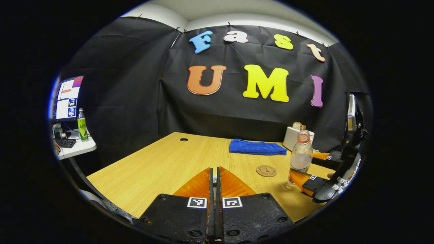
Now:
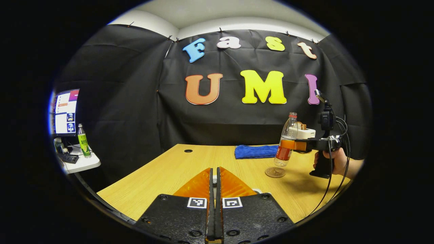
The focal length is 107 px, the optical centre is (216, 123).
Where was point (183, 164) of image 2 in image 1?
[177, 151]
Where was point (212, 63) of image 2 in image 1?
[217, 55]
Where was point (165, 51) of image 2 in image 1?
[172, 41]
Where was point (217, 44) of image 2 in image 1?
[224, 38]
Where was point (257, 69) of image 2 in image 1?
[262, 65]
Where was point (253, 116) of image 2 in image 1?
[252, 111]
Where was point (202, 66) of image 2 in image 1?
[206, 57]
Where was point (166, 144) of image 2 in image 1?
[164, 131]
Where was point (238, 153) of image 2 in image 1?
[233, 147]
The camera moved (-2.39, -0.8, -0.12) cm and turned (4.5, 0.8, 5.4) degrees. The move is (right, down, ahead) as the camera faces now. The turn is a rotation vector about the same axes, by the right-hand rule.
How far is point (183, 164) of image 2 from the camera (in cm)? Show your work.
In image 1: (177, 151)
Lens distortion: too large to triangulate
Depth by eye ~ 43.3 cm
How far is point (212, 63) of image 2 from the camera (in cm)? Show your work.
In image 1: (217, 55)
Lens distortion: too large to triangulate
Depth by eye ~ 75.8 cm
